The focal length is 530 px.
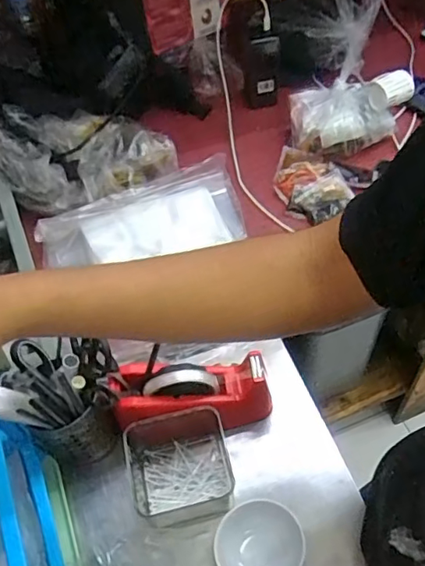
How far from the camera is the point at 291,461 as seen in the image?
2.192 feet

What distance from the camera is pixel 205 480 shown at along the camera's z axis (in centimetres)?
64.8

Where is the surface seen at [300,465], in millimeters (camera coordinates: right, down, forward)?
(116, 239, 665)

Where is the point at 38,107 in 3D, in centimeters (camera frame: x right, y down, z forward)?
(-29.9, -29.9, 100.6)

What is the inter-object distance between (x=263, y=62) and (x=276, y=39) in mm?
43

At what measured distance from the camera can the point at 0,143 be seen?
857 mm

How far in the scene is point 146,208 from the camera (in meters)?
0.87

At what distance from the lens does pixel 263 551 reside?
0.57 metres

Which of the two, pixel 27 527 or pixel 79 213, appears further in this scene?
pixel 79 213

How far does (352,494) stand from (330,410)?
0.66 m

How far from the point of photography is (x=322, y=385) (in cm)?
130.2

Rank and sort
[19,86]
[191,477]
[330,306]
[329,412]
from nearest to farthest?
[330,306]
[191,477]
[19,86]
[329,412]

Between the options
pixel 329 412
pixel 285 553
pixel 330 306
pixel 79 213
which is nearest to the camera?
pixel 330 306

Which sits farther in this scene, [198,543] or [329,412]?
[329,412]

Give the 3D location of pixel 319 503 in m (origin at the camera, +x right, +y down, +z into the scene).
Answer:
(0.132, 0.272, 0.619)

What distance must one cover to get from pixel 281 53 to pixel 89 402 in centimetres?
72.1

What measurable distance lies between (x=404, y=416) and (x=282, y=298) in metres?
1.16

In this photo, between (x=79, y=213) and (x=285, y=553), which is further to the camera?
(x=79, y=213)

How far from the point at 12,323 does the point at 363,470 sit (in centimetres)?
124.2

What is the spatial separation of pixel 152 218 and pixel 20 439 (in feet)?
1.30

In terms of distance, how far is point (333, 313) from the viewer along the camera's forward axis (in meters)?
0.41

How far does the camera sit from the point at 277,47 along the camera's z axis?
3.221 ft

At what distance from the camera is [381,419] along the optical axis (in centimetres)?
139.9
